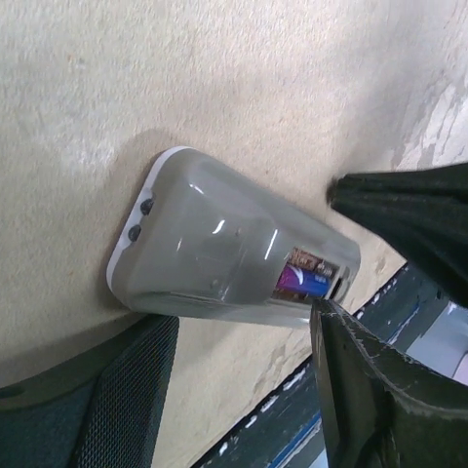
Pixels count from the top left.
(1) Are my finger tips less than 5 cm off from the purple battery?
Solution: Yep.
